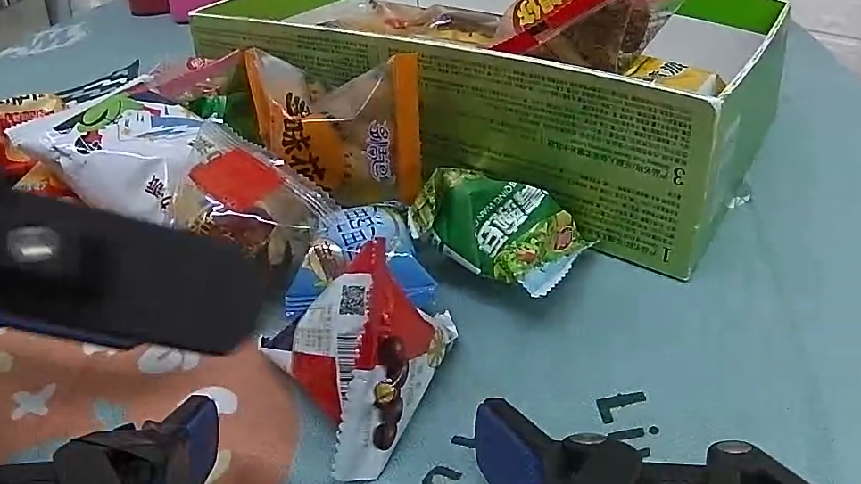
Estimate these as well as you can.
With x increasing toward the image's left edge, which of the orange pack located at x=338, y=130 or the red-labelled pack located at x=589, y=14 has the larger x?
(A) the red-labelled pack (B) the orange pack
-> B
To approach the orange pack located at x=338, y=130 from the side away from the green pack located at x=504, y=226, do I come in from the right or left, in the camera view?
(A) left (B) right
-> A
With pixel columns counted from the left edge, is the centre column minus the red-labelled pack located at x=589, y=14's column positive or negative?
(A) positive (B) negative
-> B
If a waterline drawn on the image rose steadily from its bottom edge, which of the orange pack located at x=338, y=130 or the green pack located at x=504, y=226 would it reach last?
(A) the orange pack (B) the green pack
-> A
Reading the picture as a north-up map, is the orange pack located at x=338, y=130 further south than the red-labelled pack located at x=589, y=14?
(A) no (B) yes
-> B
